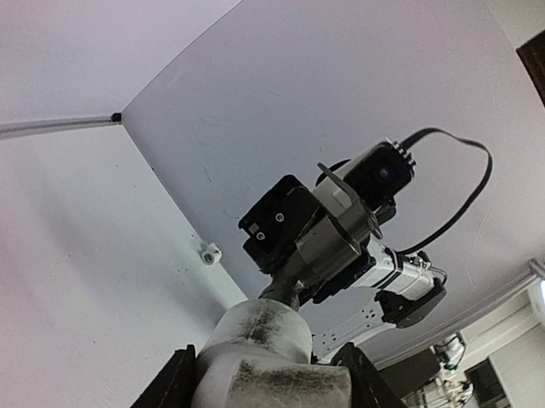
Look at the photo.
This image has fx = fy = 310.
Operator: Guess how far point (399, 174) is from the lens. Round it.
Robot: The image puts point (399, 174) at a depth of 21 cm.
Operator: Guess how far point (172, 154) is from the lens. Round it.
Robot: The image puts point (172, 154) at a depth of 80 cm.
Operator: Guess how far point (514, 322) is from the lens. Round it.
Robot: The image puts point (514, 322) at a depth of 423 cm.
